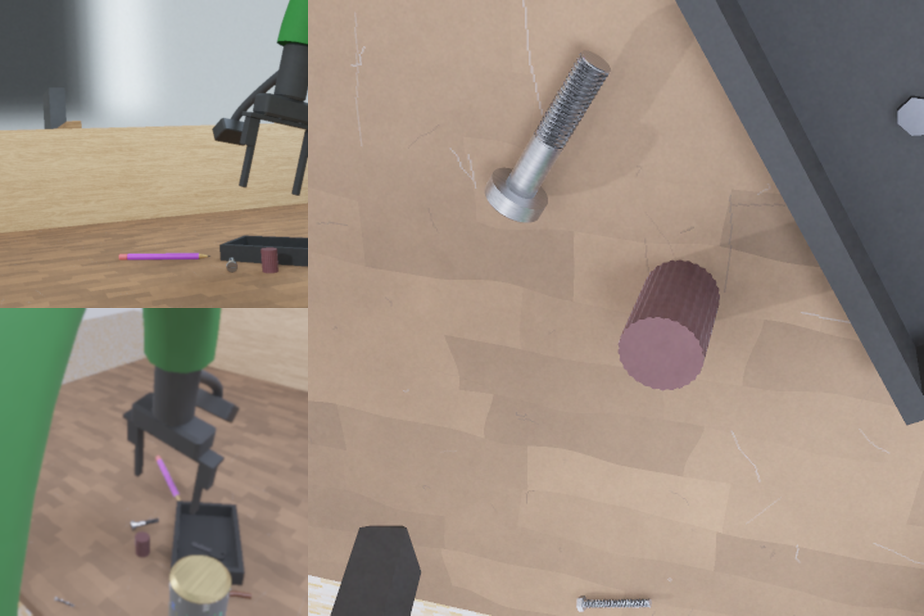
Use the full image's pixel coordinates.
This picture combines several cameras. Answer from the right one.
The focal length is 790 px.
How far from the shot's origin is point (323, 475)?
28.1 centimetres

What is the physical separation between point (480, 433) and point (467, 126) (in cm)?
10.0

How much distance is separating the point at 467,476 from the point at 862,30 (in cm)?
18.2

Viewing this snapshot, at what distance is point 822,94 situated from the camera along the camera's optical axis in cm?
17.3

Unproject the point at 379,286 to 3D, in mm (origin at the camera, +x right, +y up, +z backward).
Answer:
(-68, 6, -234)

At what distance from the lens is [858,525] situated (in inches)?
9.28

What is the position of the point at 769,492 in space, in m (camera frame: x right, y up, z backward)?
(0.046, -0.056, -0.237)

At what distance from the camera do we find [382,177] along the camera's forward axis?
0.705ft

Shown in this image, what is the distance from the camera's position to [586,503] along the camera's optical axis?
258mm

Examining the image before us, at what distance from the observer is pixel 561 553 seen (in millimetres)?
273

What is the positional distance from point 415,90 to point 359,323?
77mm

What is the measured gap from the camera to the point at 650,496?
0.250 m

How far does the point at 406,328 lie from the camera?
23.9cm
